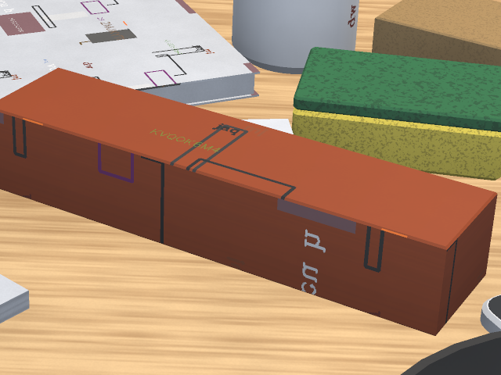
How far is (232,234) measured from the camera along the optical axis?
512 mm

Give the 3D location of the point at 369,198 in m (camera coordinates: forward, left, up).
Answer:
(0.495, -0.043, -0.004)

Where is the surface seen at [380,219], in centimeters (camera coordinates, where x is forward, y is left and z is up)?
(48.2, -4.5, -1.1)

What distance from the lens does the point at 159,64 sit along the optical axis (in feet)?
2.143

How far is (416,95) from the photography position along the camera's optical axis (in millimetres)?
593

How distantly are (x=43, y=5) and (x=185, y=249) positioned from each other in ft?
0.775

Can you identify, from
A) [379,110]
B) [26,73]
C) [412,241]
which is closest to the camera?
[412,241]

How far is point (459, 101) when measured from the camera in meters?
0.589

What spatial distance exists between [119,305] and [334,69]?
17.5 centimetres

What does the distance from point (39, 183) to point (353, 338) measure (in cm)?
15.0

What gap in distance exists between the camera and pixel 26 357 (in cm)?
46.3

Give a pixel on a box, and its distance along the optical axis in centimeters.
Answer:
[250, 197], 50.0 centimeters

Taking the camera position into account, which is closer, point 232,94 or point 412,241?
point 412,241

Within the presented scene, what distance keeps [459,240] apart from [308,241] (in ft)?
0.180

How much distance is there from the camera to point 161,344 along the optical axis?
1.552 ft

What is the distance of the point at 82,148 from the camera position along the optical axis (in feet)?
1.746

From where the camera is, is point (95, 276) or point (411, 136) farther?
point (411, 136)

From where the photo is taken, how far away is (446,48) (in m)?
0.658
